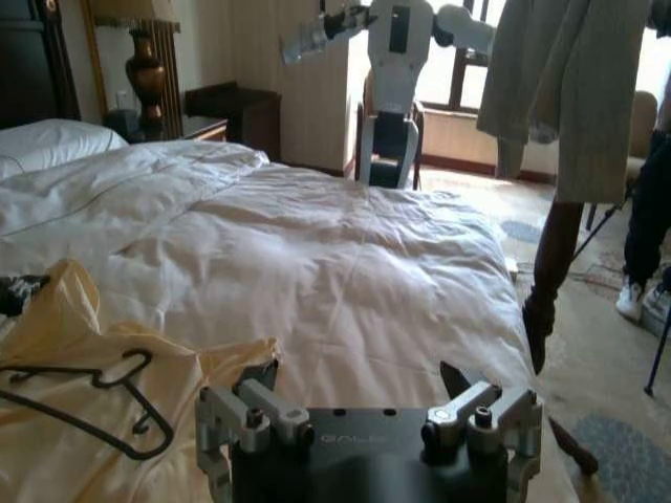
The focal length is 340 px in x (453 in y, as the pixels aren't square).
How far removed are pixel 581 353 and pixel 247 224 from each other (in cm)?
158.8

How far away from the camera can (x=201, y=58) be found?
2.91m

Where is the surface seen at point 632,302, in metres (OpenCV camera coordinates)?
(1.566, 0.178, 1.803)

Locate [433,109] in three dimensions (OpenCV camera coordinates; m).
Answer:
(1.110, -1.314, 4.002)

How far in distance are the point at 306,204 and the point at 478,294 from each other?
2.194 ft

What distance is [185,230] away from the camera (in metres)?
1.02

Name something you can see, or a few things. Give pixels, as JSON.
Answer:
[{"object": "hanger", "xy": [106, 402]}]

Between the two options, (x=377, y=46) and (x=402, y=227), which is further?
(x=377, y=46)

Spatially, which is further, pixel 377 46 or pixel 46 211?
pixel 377 46

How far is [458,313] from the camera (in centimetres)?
78.6

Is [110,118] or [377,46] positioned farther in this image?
[110,118]

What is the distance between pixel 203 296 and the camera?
31.31 inches

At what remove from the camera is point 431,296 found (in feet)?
2.75

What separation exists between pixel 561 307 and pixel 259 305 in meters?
1.80

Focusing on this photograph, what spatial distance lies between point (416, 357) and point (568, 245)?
1.747 feet

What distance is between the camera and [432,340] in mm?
718

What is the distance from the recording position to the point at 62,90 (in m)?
1.75

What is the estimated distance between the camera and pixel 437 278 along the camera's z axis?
904 millimetres
